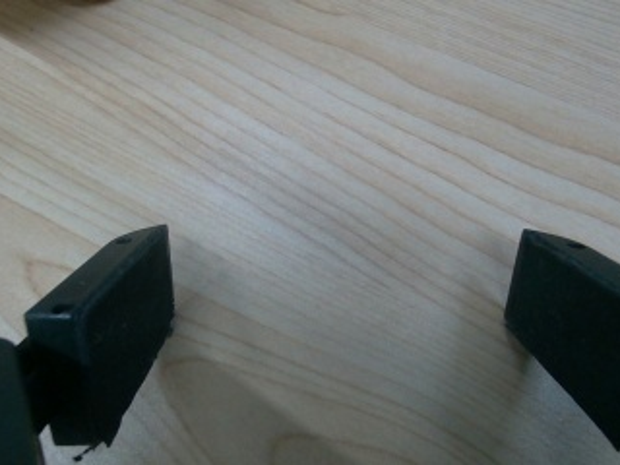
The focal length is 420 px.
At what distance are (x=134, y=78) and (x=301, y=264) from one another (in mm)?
87

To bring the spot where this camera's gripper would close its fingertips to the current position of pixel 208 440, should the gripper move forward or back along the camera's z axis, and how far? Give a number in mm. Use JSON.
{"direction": "back", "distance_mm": 21}

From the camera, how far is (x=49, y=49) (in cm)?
14.4

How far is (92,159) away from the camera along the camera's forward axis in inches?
4.87

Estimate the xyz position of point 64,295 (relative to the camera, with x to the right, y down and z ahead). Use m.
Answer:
(-0.037, 0.010, 0.063)

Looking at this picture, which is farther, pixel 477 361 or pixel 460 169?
pixel 460 169

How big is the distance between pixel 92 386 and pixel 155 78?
0.109 m

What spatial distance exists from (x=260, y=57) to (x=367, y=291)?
0.294 ft

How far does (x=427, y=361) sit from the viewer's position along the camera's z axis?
0.100 metres

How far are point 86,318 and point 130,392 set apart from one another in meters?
0.020

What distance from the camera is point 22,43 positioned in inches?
5.73

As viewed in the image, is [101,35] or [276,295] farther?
[101,35]

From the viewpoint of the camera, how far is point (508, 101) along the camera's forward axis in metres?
0.138

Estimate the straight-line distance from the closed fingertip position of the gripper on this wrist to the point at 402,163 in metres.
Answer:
0.037

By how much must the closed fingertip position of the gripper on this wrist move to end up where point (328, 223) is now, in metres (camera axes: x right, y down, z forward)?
(-0.001, -0.009, 0.003)

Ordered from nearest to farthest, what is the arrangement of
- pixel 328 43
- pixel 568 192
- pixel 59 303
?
pixel 59 303 < pixel 568 192 < pixel 328 43

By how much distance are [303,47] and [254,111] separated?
3.3 centimetres

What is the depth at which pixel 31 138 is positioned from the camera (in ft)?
0.416

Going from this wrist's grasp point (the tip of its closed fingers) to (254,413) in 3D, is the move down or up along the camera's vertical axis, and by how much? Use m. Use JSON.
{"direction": "down", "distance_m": 0.034}

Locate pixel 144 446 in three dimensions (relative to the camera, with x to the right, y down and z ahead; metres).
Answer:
(-0.036, 0.047, 0.090)

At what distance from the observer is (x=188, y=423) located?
3.64 inches

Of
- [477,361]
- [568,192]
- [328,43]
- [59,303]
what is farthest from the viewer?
[328,43]

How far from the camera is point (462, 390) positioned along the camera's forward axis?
98 mm

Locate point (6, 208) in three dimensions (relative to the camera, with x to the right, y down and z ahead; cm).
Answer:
(-8.6, -0.7, 11.6)

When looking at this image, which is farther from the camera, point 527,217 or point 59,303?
point 527,217

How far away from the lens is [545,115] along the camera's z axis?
13.5cm

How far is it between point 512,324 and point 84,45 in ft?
0.532
